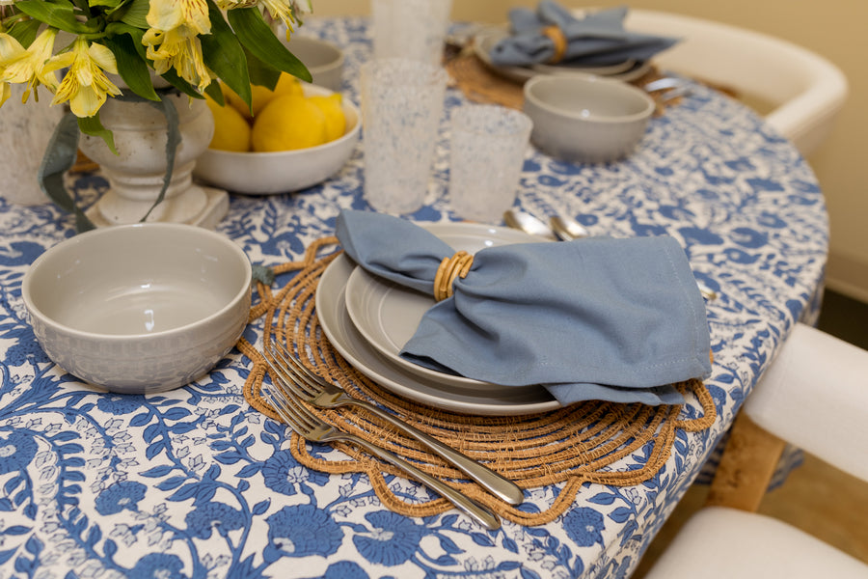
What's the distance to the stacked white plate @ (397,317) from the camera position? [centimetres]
roughly 73.0 centimetres
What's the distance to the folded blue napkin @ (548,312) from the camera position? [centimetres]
roughly 67.0 centimetres
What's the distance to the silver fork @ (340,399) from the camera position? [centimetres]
roughly 64.5 centimetres
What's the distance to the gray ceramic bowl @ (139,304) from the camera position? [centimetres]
roughly 71.3 centimetres
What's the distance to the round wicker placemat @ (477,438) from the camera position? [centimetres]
roughly 63.8 centimetres
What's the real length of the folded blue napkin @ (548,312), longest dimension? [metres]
roughly 0.255 metres
